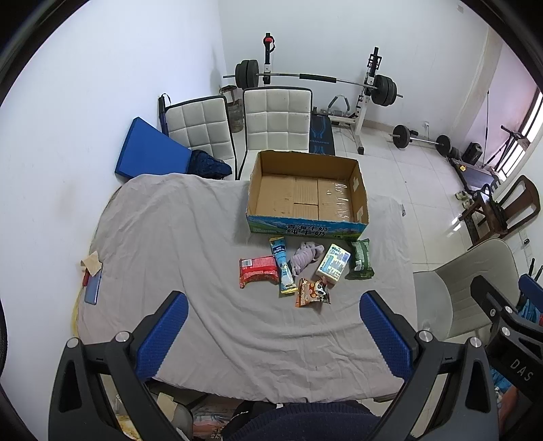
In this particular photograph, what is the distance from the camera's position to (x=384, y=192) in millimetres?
1664

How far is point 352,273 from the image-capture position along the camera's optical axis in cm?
53.3

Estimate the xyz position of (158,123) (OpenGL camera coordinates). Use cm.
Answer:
(-66.2, 61.5, -93.8)

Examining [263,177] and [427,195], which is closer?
[263,177]

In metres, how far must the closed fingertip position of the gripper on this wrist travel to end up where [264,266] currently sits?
0.40

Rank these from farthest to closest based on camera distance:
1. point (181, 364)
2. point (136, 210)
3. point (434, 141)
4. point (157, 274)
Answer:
1. point (434, 141)
2. point (136, 210)
3. point (157, 274)
4. point (181, 364)

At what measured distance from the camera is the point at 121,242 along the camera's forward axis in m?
0.55

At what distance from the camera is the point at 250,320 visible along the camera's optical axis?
46.8 cm

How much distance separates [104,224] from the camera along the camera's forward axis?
0.57 m

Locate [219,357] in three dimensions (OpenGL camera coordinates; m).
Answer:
(-0.128, -0.302, -0.414)

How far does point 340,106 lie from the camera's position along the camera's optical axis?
1.93 m

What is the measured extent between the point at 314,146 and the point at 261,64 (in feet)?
3.37

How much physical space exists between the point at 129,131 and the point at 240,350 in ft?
3.20

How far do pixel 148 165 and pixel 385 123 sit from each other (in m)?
2.58

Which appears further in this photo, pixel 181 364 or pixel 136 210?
pixel 136 210

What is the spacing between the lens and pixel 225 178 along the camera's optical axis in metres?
1.09

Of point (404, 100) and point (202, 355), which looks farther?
point (404, 100)

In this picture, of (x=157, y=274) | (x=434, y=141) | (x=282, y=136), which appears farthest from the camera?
(x=434, y=141)

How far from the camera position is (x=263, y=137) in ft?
3.85

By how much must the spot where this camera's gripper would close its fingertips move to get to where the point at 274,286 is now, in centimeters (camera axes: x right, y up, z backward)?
(0.2, -10.8, -38.5)

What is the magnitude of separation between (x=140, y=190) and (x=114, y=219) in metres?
0.15

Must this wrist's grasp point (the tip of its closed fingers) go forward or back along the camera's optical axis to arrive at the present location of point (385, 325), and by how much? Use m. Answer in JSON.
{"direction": "back", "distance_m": 0.048}

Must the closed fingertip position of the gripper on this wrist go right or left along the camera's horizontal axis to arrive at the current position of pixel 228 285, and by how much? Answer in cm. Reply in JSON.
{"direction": "left", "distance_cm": 11.4}

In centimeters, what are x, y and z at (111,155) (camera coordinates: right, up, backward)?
(-69.4, 32.2, -63.8)

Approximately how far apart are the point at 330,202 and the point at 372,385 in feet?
1.87

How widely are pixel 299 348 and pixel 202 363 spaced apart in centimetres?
23.9

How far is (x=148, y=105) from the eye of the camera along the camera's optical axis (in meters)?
0.81
